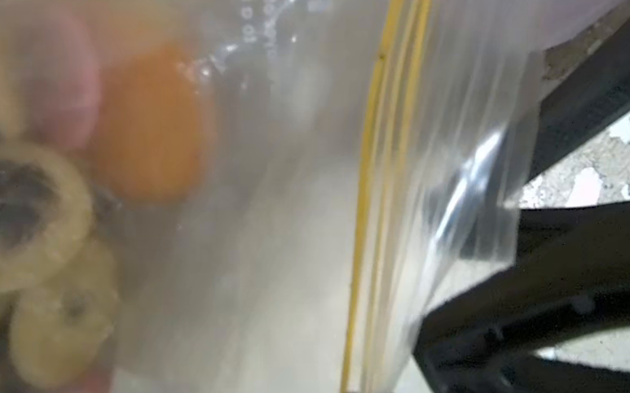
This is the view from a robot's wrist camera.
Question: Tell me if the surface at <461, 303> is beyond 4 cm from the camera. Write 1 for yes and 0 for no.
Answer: 1

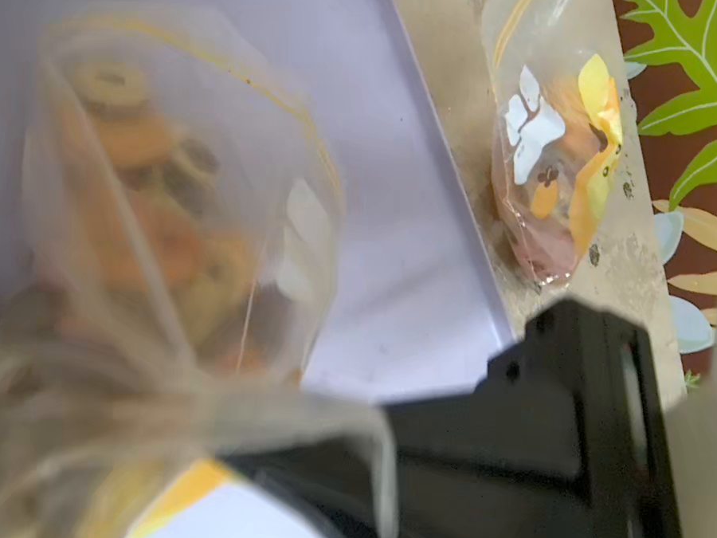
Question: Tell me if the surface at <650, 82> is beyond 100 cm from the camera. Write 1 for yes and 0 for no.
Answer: 0

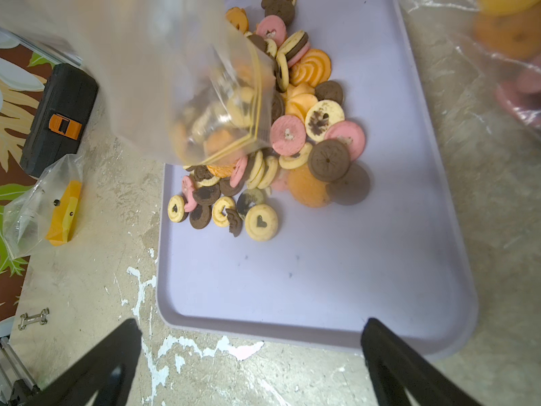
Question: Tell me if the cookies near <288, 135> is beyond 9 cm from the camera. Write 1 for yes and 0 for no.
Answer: 1

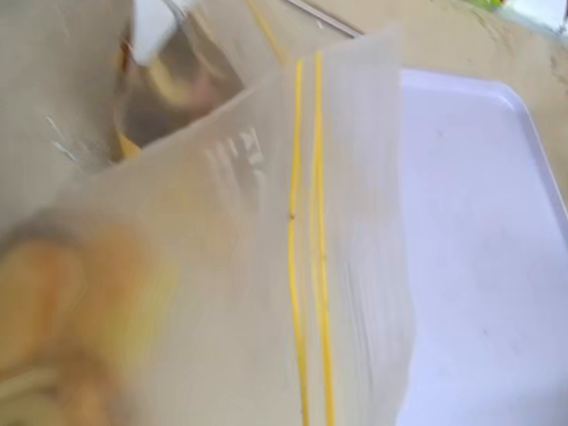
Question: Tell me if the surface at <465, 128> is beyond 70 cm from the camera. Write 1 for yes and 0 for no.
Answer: 0

